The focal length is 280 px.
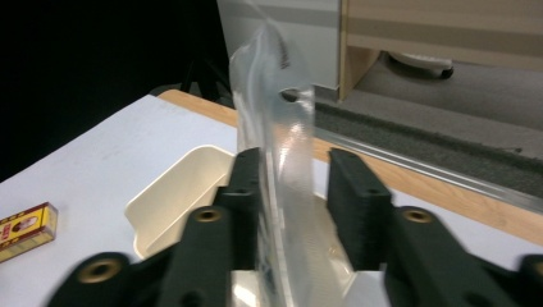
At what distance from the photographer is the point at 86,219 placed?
0.408 m

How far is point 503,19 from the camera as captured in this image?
96.5cm

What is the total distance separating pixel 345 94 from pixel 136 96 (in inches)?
46.39

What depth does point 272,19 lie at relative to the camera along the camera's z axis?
1.467 metres

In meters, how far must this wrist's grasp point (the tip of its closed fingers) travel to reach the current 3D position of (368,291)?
0.239

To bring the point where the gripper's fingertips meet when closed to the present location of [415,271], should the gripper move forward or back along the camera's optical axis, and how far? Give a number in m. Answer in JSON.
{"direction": "back", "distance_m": 0.057}

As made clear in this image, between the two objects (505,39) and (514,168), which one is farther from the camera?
(514,168)

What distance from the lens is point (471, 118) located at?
1323mm

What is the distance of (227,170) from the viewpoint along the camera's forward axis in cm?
34.9

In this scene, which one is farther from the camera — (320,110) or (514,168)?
(320,110)

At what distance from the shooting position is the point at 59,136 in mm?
1340

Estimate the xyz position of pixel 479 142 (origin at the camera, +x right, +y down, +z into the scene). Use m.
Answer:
(0.918, -0.047, 1.211)

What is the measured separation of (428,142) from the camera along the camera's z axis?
4.118 feet

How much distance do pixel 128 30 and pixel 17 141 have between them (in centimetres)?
70.6

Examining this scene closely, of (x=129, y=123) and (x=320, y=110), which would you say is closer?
(x=129, y=123)

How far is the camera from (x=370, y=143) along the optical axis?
4.260 feet

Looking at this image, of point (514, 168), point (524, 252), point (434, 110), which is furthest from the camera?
point (434, 110)

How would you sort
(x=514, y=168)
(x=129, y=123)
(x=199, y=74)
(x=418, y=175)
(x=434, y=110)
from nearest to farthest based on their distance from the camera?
(x=418, y=175)
(x=129, y=123)
(x=514, y=168)
(x=434, y=110)
(x=199, y=74)

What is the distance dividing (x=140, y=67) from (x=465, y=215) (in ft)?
5.217

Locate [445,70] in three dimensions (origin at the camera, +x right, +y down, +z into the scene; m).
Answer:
(0.987, -0.466, 1.561)

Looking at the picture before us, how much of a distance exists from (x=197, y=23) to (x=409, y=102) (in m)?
1.173

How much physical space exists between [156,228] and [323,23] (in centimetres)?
128.4

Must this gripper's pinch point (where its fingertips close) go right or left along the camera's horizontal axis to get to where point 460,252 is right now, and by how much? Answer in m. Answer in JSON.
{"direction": "right", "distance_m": 0.029}

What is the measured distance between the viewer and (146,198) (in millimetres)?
311

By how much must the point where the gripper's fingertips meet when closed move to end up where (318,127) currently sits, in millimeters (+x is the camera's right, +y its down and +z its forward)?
(237, -141, 1323)

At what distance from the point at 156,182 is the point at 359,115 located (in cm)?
130.3

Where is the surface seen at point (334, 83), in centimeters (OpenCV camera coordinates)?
(34.9, -37.7, 150.7)
